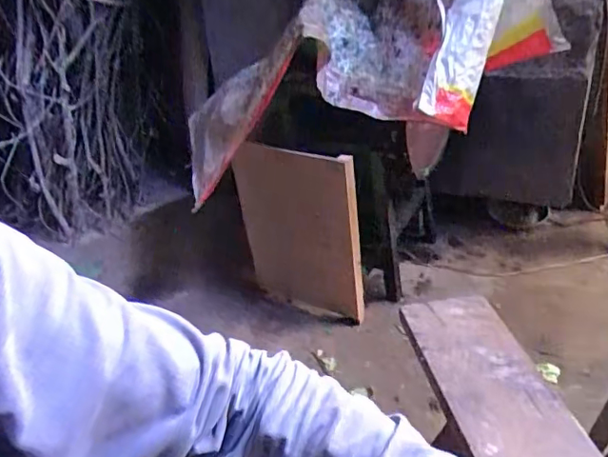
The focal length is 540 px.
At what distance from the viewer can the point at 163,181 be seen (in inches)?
83.01

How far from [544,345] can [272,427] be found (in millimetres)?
1223

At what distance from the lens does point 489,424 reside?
0.613 meters

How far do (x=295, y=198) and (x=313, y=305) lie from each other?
13.35 inches

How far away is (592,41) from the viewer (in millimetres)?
1404

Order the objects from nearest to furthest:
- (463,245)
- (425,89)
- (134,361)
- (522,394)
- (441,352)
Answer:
(134,361)
(522,394)
(441,352)
(425,89)
(463,245)

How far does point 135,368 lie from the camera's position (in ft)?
0.999

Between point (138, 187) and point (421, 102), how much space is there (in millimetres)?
1352

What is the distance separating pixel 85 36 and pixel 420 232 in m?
1.348

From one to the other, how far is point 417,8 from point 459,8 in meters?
0.177

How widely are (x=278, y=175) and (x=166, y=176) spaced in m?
0.862

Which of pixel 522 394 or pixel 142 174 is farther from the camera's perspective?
pixel 142 174

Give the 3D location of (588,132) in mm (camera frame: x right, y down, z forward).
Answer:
(861, -289, 1624)

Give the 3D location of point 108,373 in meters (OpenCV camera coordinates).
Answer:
(-0.106, 0.079, 0.291)

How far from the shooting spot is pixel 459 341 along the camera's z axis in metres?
0.734

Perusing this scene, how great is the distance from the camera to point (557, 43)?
1307 millimetres

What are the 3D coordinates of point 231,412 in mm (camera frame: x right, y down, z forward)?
(-47, 120, 349)

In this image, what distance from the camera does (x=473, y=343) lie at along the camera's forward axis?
72.8 cm

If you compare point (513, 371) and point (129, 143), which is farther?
point (129, 143)

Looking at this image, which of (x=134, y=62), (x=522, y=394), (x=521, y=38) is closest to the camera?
(x=522, y=394)

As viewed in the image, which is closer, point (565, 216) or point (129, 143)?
point (565, 216)

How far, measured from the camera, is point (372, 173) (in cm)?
138.2

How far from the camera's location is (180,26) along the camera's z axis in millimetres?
1743
